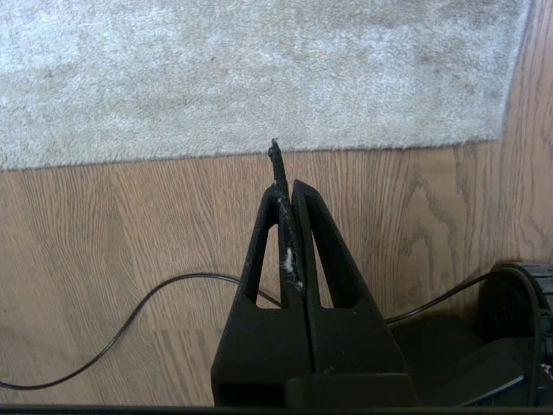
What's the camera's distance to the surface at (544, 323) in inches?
16.2
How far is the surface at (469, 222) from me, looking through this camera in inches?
20.2
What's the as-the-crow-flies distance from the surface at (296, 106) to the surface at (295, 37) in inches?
2.9
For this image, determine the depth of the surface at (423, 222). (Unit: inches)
20.2
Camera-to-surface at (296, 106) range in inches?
17.1
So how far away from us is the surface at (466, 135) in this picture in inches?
17.4
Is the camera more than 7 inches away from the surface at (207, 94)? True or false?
True
